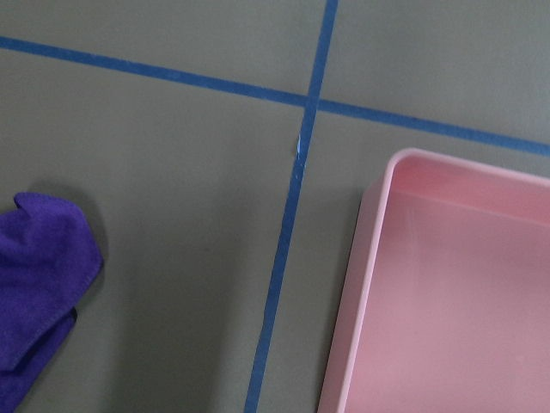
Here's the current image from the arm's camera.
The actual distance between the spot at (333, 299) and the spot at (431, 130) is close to 16.7 centimetres.
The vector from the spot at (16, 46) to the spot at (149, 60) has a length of 11.8 centimetres.
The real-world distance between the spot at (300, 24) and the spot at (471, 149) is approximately 18.2 centimetres.
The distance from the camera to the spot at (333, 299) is 33.3 centimetres.
